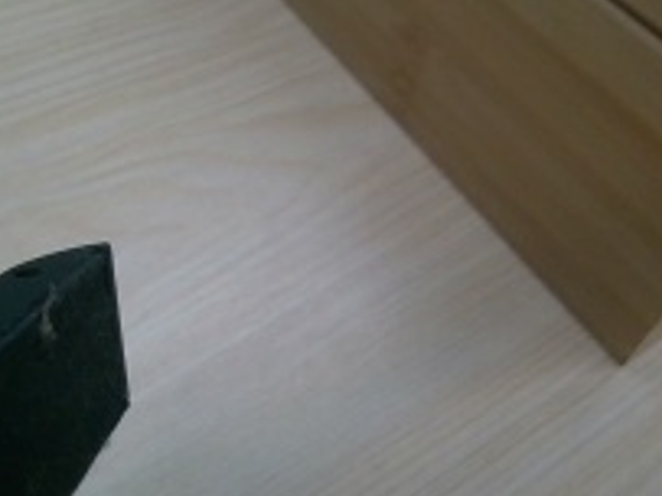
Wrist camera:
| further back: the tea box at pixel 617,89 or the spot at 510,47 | spot at 510,47 |
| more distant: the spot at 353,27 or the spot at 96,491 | spot at 353,27 |
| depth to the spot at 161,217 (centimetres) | 18 |
